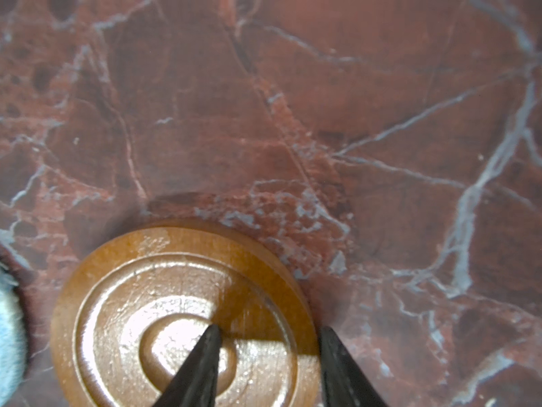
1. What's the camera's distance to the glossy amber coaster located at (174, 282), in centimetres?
8.4 centimetres
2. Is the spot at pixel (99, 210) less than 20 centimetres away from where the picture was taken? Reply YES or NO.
YES
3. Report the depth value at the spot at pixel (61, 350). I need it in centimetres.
8.9 centimetres
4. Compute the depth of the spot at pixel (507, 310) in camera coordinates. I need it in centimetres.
9.5 centimetres
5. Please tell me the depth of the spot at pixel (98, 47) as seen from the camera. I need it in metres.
0.079 metres
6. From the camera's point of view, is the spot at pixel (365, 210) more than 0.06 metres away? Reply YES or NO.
YES
